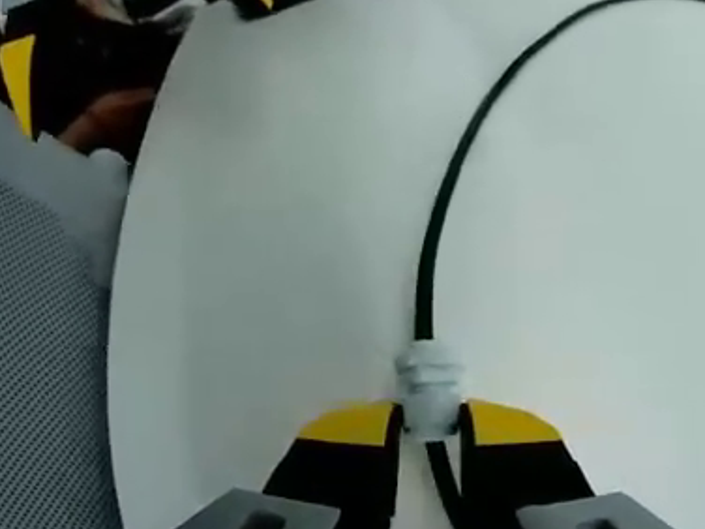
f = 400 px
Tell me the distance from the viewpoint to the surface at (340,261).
18.2 centimeters
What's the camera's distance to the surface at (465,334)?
15.2 centimeters
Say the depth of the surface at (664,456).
10.6 centimeters
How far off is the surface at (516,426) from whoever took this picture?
8.8 centimeters
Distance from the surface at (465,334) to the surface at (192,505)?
14.6 centimeters
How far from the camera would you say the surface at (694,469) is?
9.7 centimeters
